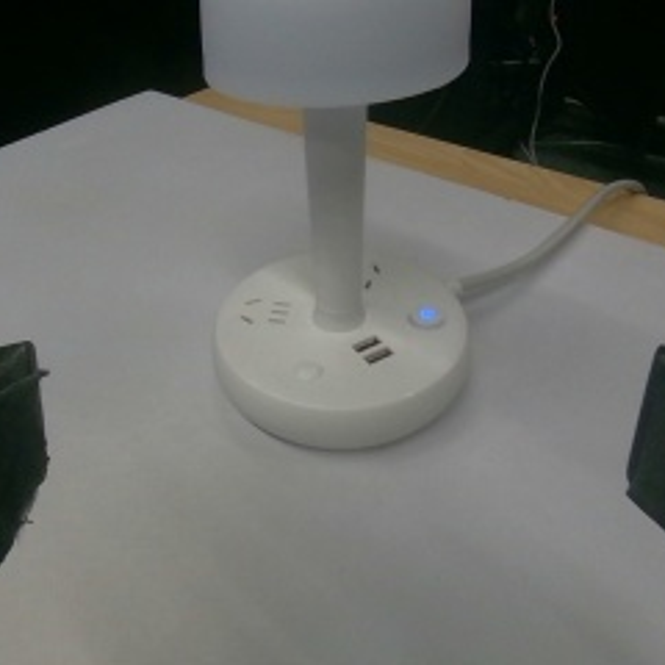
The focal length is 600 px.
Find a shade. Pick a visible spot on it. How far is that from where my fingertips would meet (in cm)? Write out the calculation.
Where the fingertips would meet: pixel (321, 367), depth ~ 11.2 cm
Shade: pixel (320, 54), depth ~ 16.9 cm
Forward = object depth - fingertip depth = 16.9 - 11.2 = 5.7 cm
Right of the fingertips ~ 0.4 cm
Down from the fingertips ~ -8.5 cm
Straight-line distance = sqrt(forward**2 + right**2 + down**2) = sqrt(5.7**2 + 0.4**2 + (-8.5)**2) = 10.2 cm
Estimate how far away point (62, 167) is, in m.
0.498
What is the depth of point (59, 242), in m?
0.405
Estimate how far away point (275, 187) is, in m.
0.443
